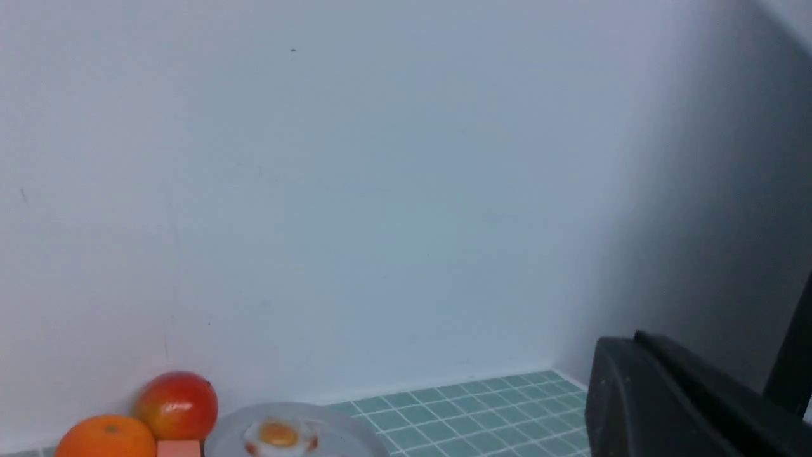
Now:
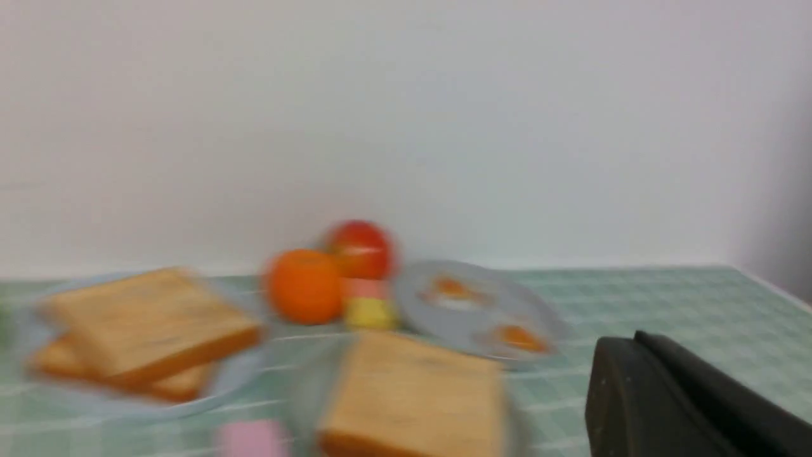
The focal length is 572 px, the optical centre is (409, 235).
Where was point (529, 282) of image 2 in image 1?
[363, 413]
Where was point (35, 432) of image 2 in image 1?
out of view
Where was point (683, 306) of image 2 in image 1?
[507, 419]
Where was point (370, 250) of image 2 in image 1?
[190, 407]
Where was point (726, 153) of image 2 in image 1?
[530, 272]
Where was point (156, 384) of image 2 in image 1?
out of view
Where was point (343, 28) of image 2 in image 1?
[155, 183]
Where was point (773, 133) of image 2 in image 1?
[566, 252]
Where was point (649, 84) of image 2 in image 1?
[458, 218]
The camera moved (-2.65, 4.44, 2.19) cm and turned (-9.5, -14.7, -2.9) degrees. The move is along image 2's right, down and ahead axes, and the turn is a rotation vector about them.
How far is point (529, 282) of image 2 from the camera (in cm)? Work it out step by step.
In image 1: (363, 413)
Lens distortion: small
With the camera's turn undone = (363, 413) rotated by (9.5, 14.7, 2.9) degrees = (504, 315)
Parallax in y = 315 - 282 = 33 px
Pixels from centre = 315 - 235 = 80 px
Depth = (focal length * move down - pixels from centre * move ahead) / parallax = (572 * 4.44 - 80 * 2.19) / 33 = (2539.68 - 175.2) / 33 = 2364.48 / 33 = 71.7 cm
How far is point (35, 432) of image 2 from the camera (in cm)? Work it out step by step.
In image 1: out of view, so can't triangulate
Depth by eye ~ 35.2 cm
